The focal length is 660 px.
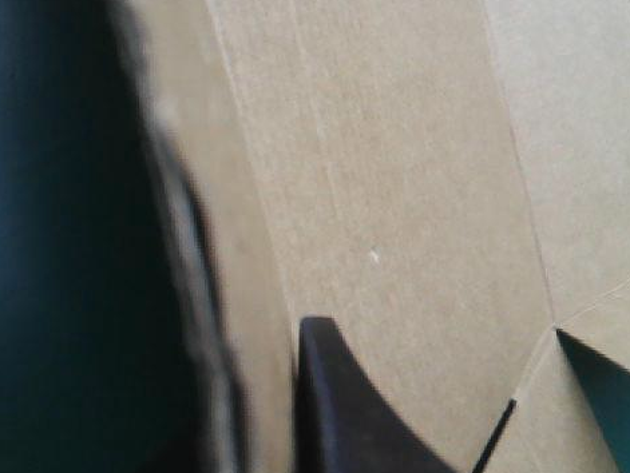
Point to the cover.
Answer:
(403, 146)

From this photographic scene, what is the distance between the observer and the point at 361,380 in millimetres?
95

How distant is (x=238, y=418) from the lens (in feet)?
0.276

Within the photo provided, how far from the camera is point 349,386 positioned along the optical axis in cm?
9.3

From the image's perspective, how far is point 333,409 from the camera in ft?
0.285
